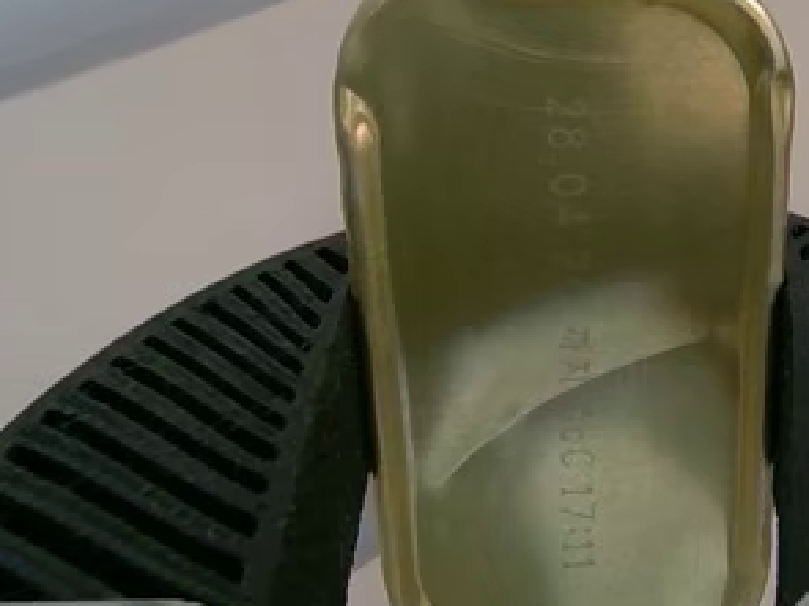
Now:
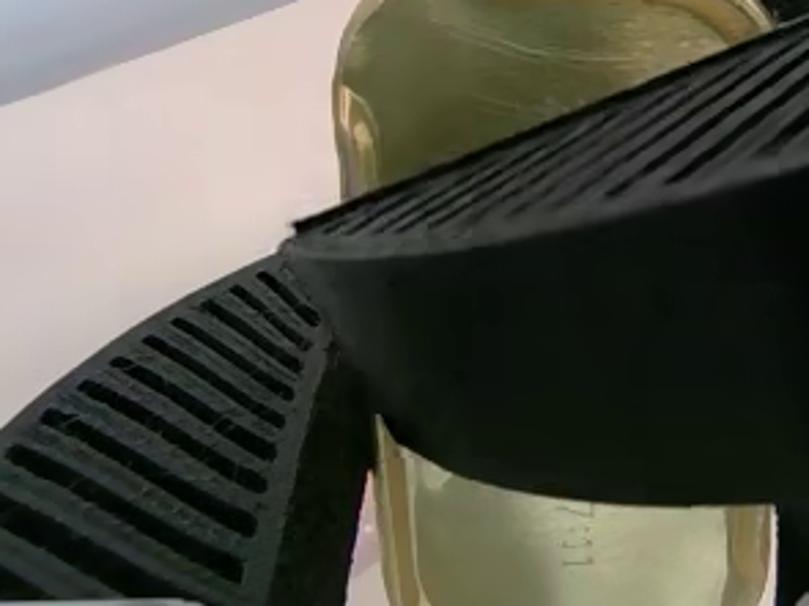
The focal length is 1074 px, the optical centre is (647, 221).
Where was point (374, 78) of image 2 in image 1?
moved
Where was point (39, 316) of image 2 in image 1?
[38, 314]
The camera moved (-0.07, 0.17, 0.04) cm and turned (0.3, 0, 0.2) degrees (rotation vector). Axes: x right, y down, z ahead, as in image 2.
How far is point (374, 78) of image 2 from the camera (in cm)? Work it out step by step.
Match in image 1: it moved, so can't triangulate
Depth ~ 10.9 cm
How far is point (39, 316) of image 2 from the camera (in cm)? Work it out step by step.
Match in image 1: (38, 314)
Lens distortion: small
Without the rotation = (38, 314) rotated by (-0.3, 0, -0.2) degrees = (38, 322)
Parallax in y = 322 - 316 = 6 px, too small to triangulate
Depth ~ 34.5 cm
